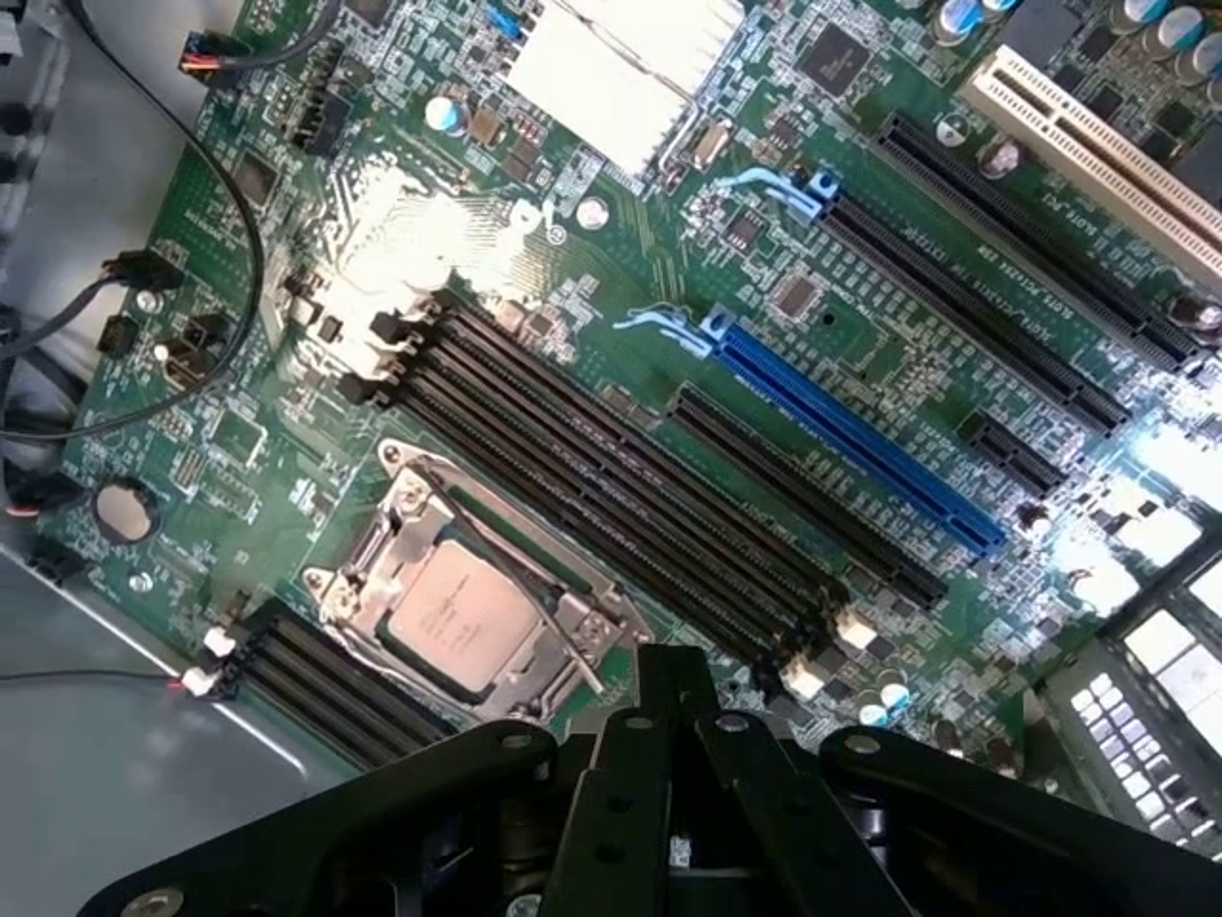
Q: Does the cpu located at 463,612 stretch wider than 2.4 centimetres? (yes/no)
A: yes
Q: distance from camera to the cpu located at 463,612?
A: 23.2 centimetres
